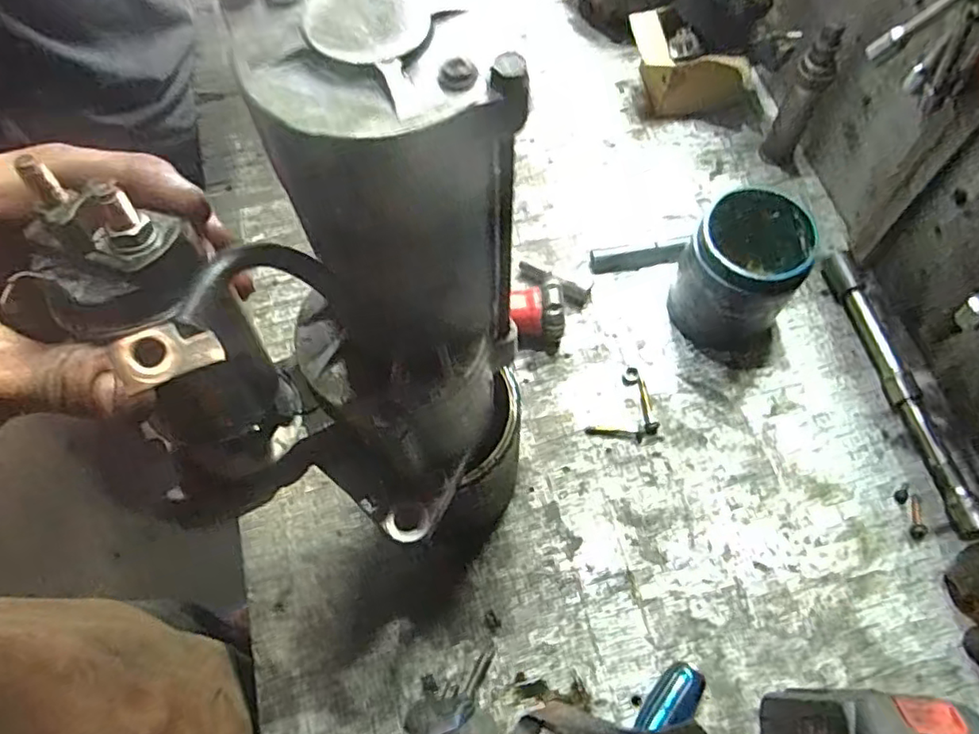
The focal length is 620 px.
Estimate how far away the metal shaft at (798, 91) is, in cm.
55.8
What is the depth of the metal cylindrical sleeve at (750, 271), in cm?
50.6
